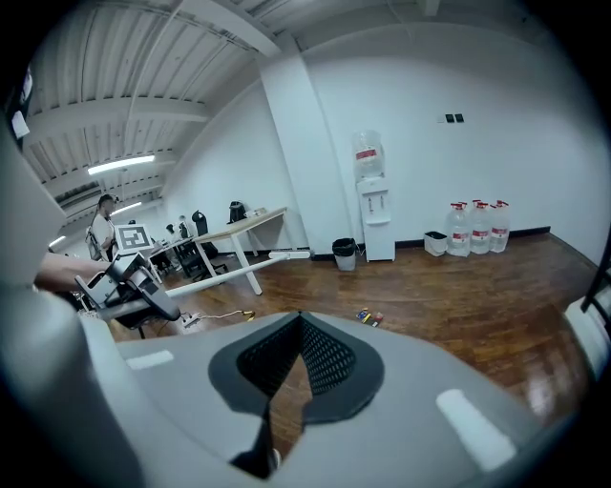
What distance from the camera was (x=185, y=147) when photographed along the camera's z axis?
2415mm

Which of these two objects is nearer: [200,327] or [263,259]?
[200,327]

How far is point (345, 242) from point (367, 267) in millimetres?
357

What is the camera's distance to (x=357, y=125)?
123.9cm

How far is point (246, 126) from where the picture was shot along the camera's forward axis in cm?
172.0

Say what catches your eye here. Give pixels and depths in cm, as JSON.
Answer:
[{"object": "trash", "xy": [368, 316], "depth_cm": 88.0}]

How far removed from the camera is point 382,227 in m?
1.301

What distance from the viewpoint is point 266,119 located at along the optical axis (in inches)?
62.23

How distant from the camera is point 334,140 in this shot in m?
1.398

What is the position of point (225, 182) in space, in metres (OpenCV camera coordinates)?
(-1.360, -1.043, 2.304)

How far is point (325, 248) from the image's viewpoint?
172.9 centimetres

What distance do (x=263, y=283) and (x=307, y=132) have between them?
5.743 ft

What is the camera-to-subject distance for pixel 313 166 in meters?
1.400

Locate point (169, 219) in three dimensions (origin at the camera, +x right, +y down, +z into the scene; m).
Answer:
(-4.763, -0.757, 4.079)

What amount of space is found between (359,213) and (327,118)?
1165 mm

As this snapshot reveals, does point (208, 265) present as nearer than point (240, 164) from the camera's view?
Yes

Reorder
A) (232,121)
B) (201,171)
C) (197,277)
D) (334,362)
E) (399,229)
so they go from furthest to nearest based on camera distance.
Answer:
(201,171), (197,277), (232,121), (399,229), (334,362)

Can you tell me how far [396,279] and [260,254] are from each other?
2.226 metres
